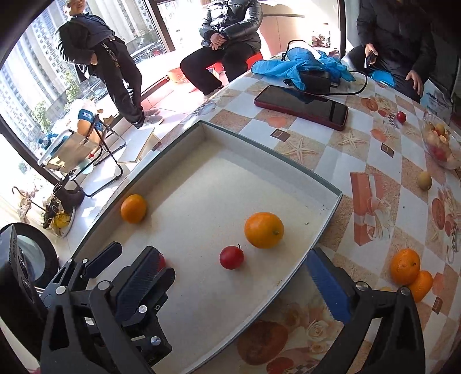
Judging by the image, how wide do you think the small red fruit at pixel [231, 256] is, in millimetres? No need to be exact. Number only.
22
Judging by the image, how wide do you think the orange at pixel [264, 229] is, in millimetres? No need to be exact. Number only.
34
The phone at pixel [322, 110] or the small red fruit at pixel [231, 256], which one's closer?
small red fruit
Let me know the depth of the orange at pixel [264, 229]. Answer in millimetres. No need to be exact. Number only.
143
